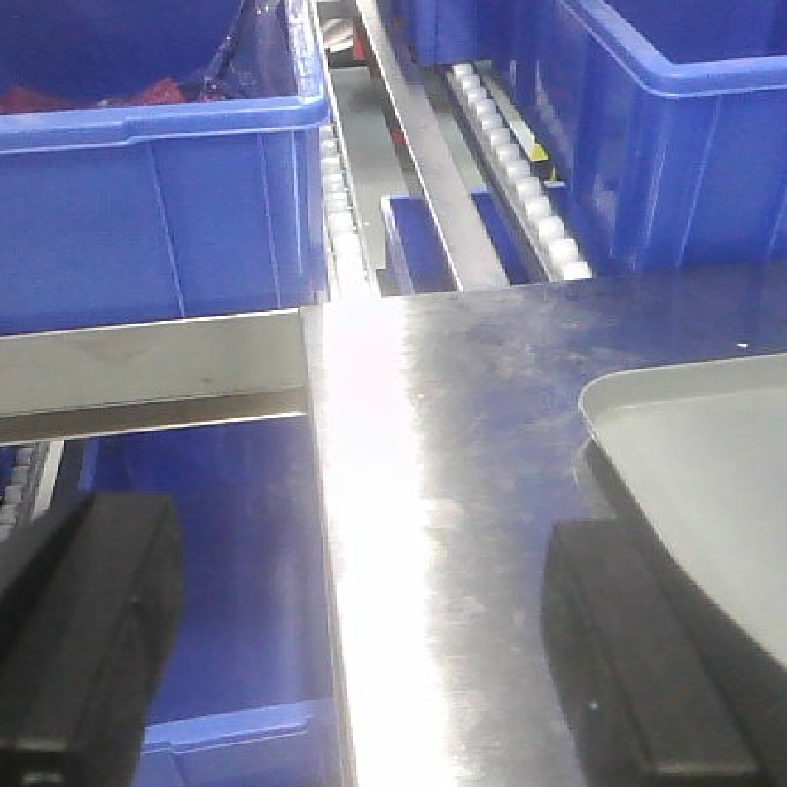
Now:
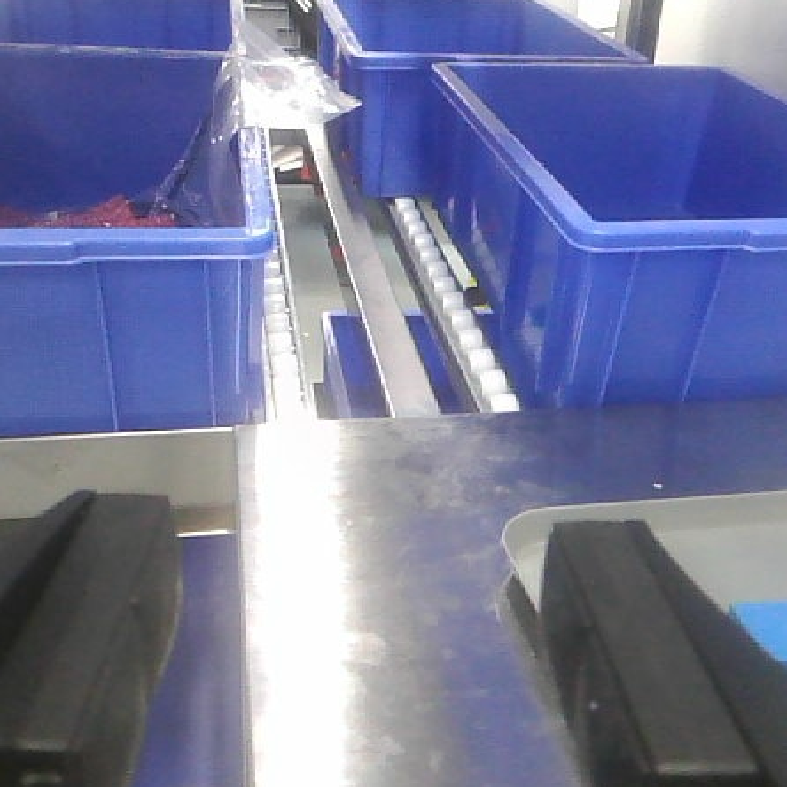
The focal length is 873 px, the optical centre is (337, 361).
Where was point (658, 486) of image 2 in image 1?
[743, 345]
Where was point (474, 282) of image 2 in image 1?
[541, 154]
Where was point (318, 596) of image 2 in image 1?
[392, 467]
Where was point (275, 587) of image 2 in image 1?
[350, 460]
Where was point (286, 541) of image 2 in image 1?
[358, 415]
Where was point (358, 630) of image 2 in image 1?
[435, 497]
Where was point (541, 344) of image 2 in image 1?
[615, 208]
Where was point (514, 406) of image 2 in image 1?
[587, 274]
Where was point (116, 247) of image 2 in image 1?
[167, 125]
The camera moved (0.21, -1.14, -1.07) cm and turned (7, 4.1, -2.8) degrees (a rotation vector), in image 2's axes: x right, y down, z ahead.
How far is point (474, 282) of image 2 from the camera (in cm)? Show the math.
Same point in image 1: (541, 154)
Lens distortion: small
Corrected for the turn = (541, 154) rotated by (-7, -4.1, 2.8) degrees = (480, 274)
Disparity in y = 274 - 282 = -8 px, too small to triangulate
Depth ≈ 89.1 cm
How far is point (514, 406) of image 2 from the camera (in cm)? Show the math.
Same point in image 1: (587, 274)
Lens distortion: small
Corrected for the turn = (587, 274) rotated by (-7, -4.1, 2.8) degrees = (521, 392)
Disparity in y = 392 - 406 = -14 px
Pixels from centre = 392 - 361 = 31 px
Depth = (focal length * move down - pixels from centre * move ahead) / disparity = (873 * (-1.14) - 31 * (-1.07)) / (-14) = (-995.22 - (-33.17)) / (-14) = -962.05 / (-14) = 68.7 cm
